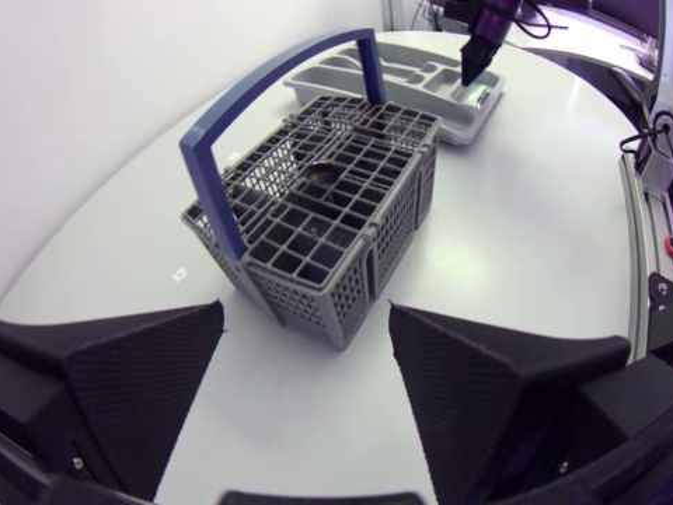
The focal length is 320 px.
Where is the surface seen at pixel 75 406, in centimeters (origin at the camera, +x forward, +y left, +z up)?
(3.5, 4.3, -2.7)

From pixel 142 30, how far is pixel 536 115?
806 mm

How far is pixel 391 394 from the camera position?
0.825ft

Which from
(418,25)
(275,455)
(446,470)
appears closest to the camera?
(446,470)

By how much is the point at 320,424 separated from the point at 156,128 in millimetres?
673

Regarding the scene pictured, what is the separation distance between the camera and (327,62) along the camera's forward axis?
22.85 inches

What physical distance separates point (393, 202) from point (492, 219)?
0.188m

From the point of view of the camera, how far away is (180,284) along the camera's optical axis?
0.348 metres

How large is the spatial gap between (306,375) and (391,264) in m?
0.129

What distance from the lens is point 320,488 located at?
8.19 inches

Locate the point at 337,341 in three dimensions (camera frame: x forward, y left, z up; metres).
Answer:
(0.257, -0.001, -0.074)

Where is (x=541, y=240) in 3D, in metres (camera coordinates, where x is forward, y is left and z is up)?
(0.318, -0.242, 0.009)

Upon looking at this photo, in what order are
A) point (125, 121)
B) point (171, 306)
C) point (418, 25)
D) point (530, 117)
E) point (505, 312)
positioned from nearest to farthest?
point (505, 312), point (171, 306), point (530, 117), point (125, 121), point (418, 25)

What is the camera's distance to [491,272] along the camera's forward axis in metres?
0.306

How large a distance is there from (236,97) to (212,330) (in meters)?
0.126

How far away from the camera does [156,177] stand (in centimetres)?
49.6

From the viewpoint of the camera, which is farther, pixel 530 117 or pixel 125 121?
pixel 125 121

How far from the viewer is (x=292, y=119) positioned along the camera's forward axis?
29.7 centimetres

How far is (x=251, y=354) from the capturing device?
28.9 cm

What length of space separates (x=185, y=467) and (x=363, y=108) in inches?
15.51

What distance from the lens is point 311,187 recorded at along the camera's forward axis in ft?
0.786

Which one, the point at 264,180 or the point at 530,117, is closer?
the point at 264,180
